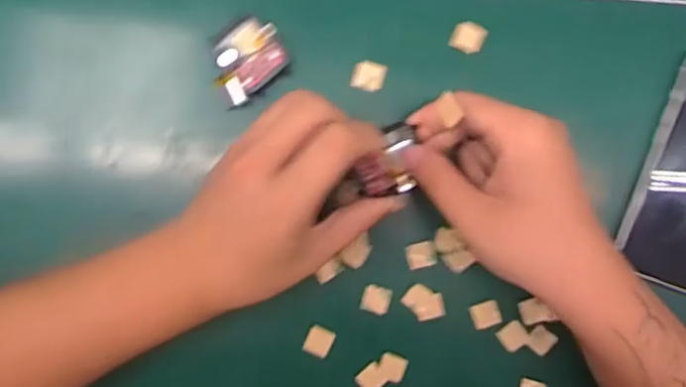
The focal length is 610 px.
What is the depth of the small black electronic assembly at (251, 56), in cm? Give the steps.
Opposite edges: (217, 81), (276, 29)
Actual size ≈ 4.9 cm
Apparent size = √((276 - 217)² + (81 - 29)²) = 79 px
Distance from the camera = focal length · actual size / apparent size = 610 · 4.9 / 79 = 37.8 cm
